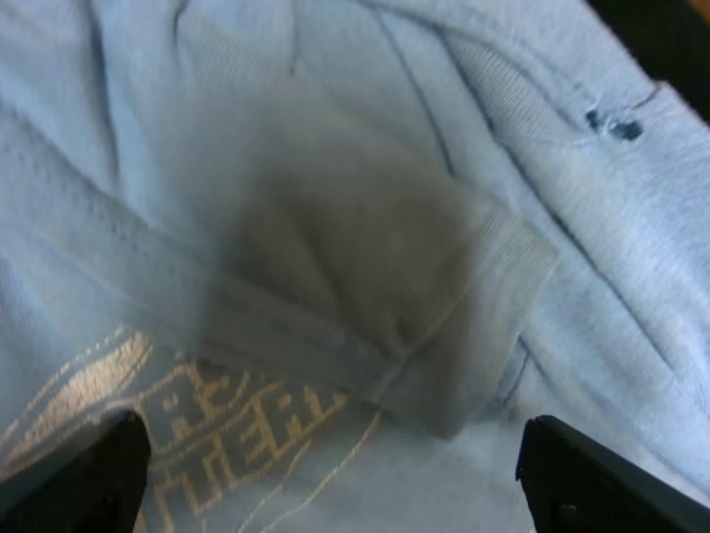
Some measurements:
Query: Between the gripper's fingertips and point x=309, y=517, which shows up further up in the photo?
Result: The gripper's fingertips.
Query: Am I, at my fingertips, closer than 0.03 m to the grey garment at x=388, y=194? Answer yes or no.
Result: No.
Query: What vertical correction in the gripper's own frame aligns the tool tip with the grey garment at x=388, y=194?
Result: Up 0.043 m.
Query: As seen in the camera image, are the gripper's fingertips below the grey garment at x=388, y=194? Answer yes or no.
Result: Yes.
